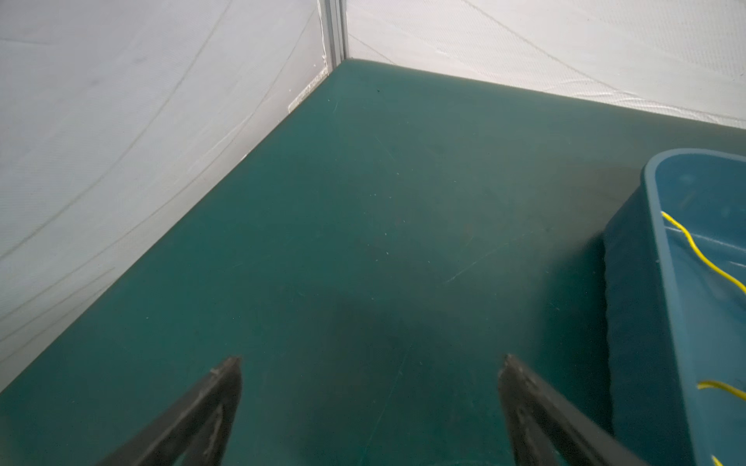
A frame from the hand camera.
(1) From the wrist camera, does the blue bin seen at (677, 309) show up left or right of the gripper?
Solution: right
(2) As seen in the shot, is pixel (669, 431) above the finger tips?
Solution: no
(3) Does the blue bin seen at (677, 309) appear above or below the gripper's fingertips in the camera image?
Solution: above
